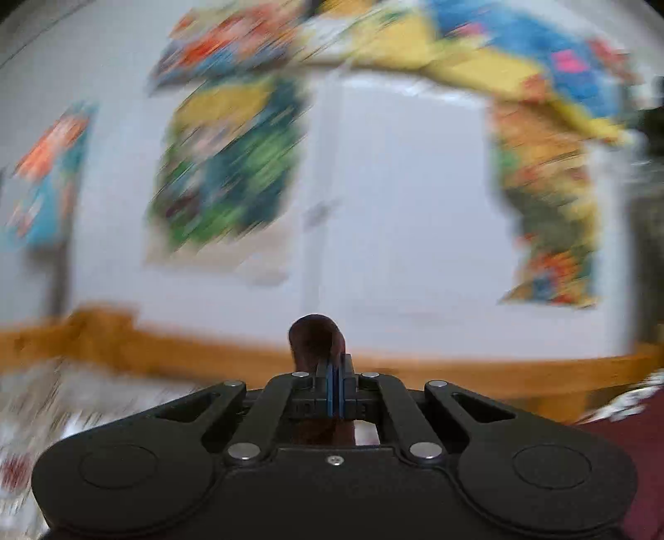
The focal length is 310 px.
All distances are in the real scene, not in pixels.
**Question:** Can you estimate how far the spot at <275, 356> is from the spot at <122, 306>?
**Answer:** about 31.3cm

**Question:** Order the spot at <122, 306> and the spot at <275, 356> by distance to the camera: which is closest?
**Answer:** the spot at <275, 356>

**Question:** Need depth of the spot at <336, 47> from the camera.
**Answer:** about 43.4cm

